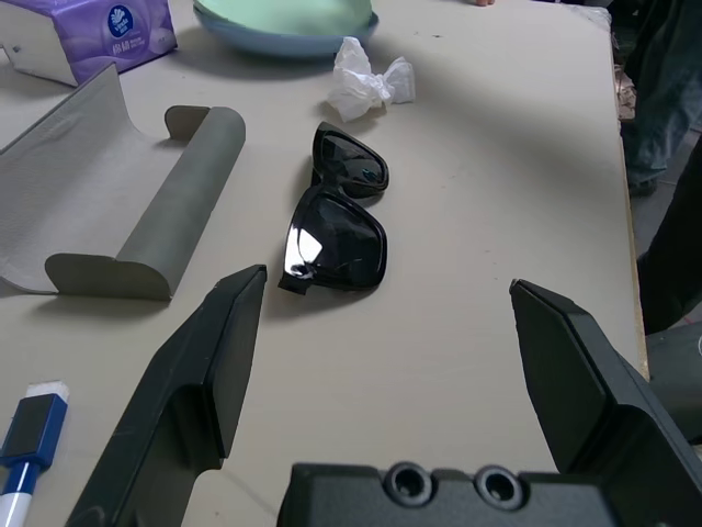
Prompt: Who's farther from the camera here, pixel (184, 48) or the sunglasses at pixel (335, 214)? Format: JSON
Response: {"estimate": "pixel (184, 48)"}

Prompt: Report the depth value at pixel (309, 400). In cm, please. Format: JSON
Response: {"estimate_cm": 18.3}

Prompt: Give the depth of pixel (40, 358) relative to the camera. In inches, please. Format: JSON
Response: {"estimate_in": 7.5}

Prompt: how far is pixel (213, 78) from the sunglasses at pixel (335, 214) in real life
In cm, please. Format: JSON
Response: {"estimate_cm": 25.3}

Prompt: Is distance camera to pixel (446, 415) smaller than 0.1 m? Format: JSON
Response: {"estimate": false}

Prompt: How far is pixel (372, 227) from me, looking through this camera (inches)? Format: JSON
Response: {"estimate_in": 9.5}

